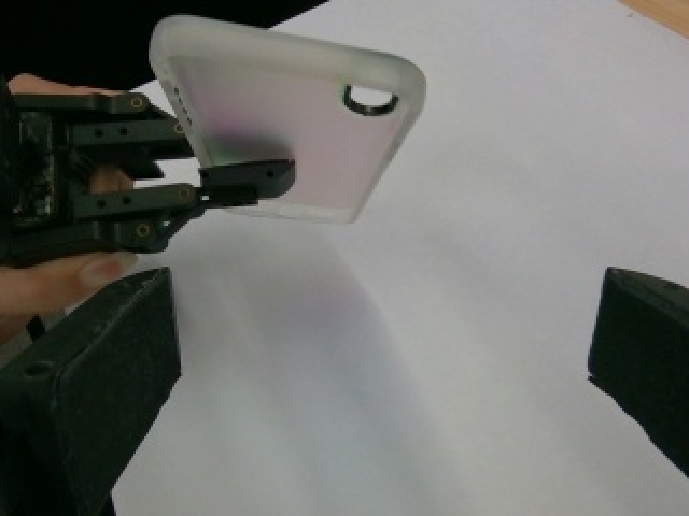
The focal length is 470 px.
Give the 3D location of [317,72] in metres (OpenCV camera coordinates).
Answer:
(-0.007, -0.049, 0.122)

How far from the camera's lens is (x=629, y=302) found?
0.07 metres

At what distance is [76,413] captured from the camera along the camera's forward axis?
6.2 cm

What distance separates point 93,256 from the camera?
0.19 meters

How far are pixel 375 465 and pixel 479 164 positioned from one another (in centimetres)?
20.9

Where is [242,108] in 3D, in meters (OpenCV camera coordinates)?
(-0.033, -0.048, 0.149)

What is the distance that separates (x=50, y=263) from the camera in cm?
18.9

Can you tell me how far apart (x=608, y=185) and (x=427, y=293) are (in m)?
0.14

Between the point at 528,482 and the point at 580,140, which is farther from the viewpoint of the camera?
the point at 580,140

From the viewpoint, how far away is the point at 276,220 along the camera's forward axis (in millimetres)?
327

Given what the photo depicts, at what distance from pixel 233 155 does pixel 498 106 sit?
0.787 ft

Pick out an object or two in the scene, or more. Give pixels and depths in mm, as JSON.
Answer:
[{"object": "case", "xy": [289, 130], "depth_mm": 165}]

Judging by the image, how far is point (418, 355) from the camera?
263 millimetres

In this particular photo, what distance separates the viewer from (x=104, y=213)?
0.609ft

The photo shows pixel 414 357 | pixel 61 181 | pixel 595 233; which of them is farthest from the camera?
pixel 595 233

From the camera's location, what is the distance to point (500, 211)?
1.003 ft

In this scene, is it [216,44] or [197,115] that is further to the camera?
[197,115]

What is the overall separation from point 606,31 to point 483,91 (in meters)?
0.12
